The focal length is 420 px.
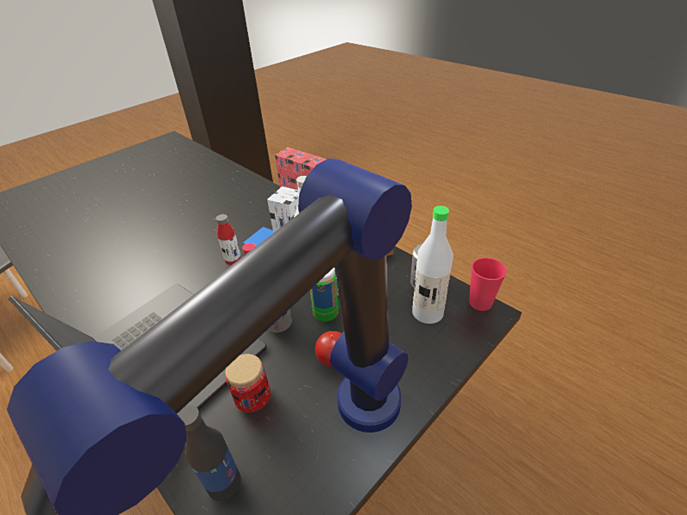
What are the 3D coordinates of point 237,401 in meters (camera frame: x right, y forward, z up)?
(-0.209, 0.821, -0.283)

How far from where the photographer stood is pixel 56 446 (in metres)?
0.290

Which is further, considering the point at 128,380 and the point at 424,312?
the point at 424,312

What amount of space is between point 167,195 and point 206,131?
0.824 meters

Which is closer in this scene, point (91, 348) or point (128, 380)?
point (128, 380)

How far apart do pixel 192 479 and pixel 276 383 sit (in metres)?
0.233

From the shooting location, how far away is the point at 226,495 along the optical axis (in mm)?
712

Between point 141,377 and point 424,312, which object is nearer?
point 141,377

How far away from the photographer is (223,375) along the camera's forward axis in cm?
90.2

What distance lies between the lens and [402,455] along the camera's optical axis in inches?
30.56

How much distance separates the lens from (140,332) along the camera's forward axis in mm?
1003

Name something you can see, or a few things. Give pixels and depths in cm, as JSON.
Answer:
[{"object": "cup", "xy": [485, 287], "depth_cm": 96.8}, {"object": "jar", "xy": [325, 298], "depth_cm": 96.6}, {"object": "bottle", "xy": [209, 457], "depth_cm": 63.2}]

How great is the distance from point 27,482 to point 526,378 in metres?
1.835

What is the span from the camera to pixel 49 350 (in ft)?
6.645

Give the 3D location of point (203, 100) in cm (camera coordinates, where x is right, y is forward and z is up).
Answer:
(-71.0, 212.3, 79.7)

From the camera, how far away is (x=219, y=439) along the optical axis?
0.650 metres

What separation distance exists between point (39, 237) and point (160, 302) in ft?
1.967

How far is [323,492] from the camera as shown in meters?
0.724
